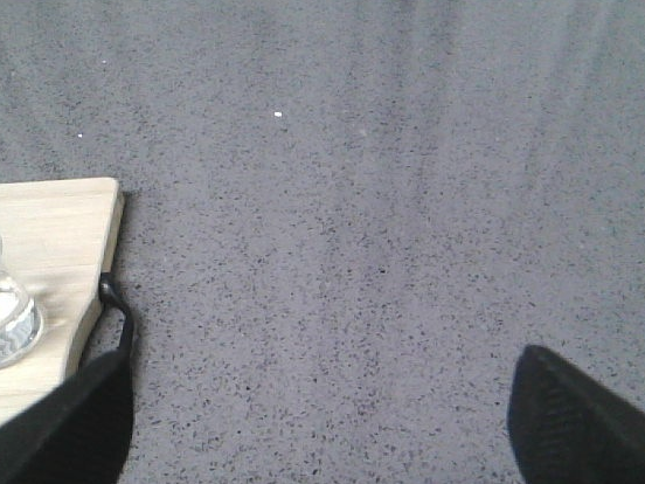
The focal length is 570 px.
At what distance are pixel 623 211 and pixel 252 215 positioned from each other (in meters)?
0.252

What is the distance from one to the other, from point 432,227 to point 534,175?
0.315ft

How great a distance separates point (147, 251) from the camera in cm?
36.4

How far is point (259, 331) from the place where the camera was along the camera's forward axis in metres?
0.323

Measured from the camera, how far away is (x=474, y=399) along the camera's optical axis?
29.5cm

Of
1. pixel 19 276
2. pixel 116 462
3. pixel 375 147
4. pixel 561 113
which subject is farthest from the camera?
pixel 561 113

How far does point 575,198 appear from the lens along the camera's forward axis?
398 millimetres

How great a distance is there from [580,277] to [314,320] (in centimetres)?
16.5

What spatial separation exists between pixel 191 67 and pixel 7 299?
0.301 m

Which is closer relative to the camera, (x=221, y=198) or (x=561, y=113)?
(x=221, y=198)

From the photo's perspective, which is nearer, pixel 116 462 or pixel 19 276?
pixel 116 462

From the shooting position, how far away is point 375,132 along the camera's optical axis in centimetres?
45.1

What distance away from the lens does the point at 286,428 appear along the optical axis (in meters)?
0.285

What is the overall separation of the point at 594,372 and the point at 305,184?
0.217m

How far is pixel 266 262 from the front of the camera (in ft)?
1.175

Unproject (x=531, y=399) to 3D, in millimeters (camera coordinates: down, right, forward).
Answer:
(30, 39, 108)

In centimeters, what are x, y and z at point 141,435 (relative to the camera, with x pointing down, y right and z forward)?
(9.4, -8.8, 28.3)

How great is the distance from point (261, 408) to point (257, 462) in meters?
0.027

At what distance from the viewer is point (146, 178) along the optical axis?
16.22 inches

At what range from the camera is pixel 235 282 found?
347 mm

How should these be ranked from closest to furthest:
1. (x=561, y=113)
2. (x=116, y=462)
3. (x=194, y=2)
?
(x=116, y=462)
(x=561, y=113)
(x=194, y=2)

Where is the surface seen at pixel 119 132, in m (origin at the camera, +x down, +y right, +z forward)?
(-0.085, -0.158, 0.449)

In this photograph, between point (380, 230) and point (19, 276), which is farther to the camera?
point (380, 230)
